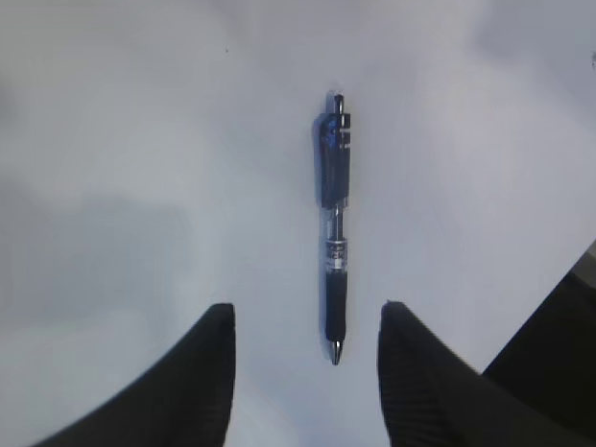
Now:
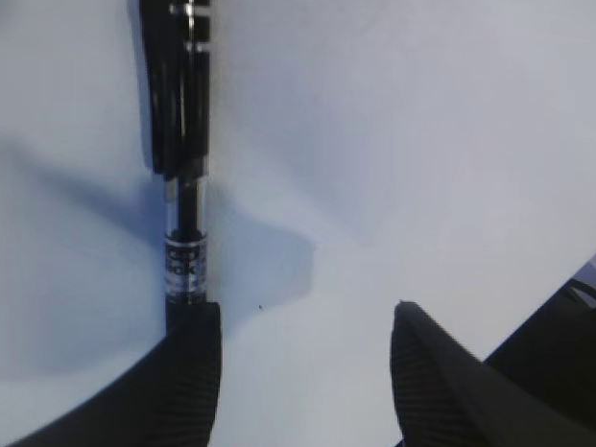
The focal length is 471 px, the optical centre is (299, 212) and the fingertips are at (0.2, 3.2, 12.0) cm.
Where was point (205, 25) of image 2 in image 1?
[348, 136]
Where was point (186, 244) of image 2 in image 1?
[338, 242]
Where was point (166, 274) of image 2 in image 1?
[327, 259]
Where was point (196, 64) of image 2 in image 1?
[344, 153]
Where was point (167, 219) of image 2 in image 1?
[327, 230]
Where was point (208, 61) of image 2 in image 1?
[349, 152]
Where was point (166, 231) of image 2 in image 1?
[327, 236]
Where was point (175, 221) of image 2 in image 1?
[331, 230]
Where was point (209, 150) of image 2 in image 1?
[349, 194]
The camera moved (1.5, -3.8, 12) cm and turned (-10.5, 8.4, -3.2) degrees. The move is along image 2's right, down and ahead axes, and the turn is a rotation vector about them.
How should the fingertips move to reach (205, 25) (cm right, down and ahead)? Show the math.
In image 1: (348, 136)
Lens distortion: small
Without the rotation = (348, 136) rotated by (10.5, -8.4, 3.2) degrees = (286, 45)
Shift in x = 286 − 205 = 81 px
Pixels from centre = 286 − 299 = -13 px
Depth = (focal length × move right − pixels from centre × move ahead) / shift = (471 × 1.5 − (-13) × 12) / 81 = (706.5 − (-156)) / 81 = 862.5 / 81 = 10.6 cm
Right of the camera = (x − centre x) × depth / focal length = (205 − 299) × 10.6 / 471 = -2.1 cm
Down from the camera = (y − centre y) × depth / focal length = (25 − 212) × 10.6 / 471 = -4.2 cm
Offset = (right, down, depth) − fingertips = (-2.1, -4.2, 10.6) − (0.2, 3.2, 12.0) = (-2.3, -7.4, -1.4) cm
Would the fingertips close on that exact spot? no
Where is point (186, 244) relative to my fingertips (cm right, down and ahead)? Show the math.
In image 1: (338, 242)
Lens distortion: small
Without the rotation = (338, 242) rotated by (10.5, -8.4, 3.2) degrees = (269, 155)
Shift in y = 155 − 244 = -89 px
Pixels from centre = 155 − 212 = -57 px
Depth = (focal length × move down − pixels from centre × move ahead) / shift = (471 × (-3.8) − (-57) × 12) / (-89) = (-1789.8 − (-684)) / (-89) = -1105.8 / (-89) = 12.4 cm
Right of the camera = (x − centre x) × depth / focal length = (186 − 299) × 12.4 / 471 = -3.0 cm
Down from the camera = (y − centre y) × depth / focal length = (244 − 212) × 12.4 / 471 = 0.8 cm
Offset = (right, down, depth) − fingertips = (-3.0, 0.8, 12.4) − (0.2, 3.2, 12.0) = (-3.2, -2.4, 0.4) cm
Would the fingertips close on that exact spot? no
